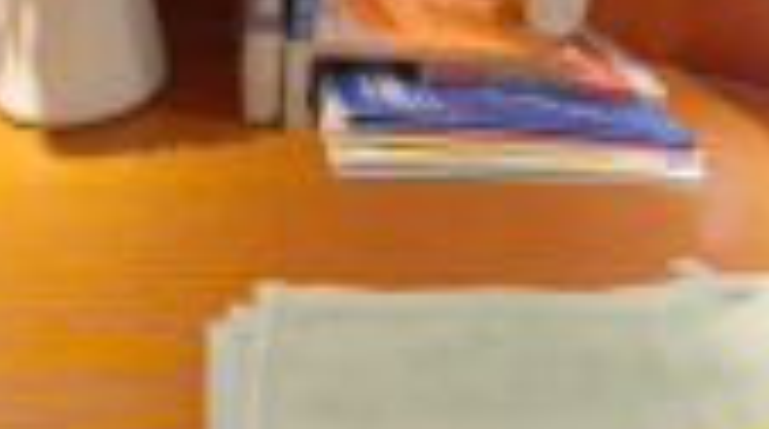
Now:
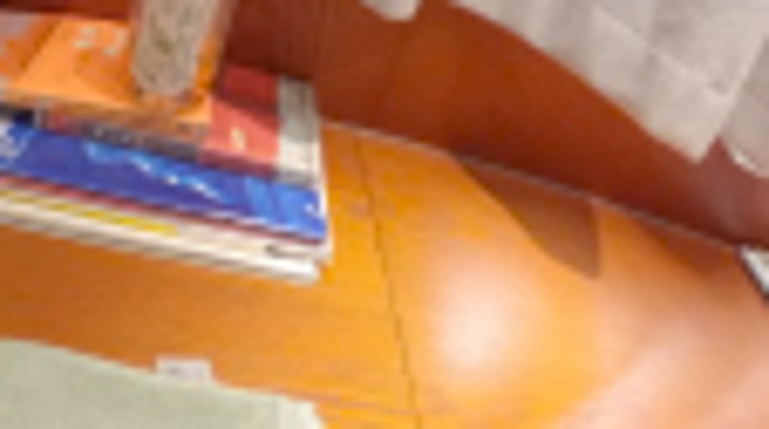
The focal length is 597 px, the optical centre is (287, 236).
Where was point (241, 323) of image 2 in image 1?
[686, 225]
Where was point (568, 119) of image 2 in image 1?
[756, 29]
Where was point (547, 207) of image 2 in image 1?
[761, 107]
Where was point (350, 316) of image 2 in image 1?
[732, 207]
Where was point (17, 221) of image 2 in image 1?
[472, 171]
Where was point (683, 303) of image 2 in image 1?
out of view
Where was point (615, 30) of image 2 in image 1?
out of view
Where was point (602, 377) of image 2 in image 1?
out of view
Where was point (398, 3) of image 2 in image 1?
out of view
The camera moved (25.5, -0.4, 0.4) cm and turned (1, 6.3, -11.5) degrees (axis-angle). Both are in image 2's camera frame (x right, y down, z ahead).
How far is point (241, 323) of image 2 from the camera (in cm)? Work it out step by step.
In image 1: (686, 225)
Lens distortion: too large to triangulate
Depth by eye ≈ 36.1 cm
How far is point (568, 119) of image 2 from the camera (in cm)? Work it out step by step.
In image 1: (756, 29)
Lens distortion: too large to triangulate
Depth by eye ≈ 59.1 cm
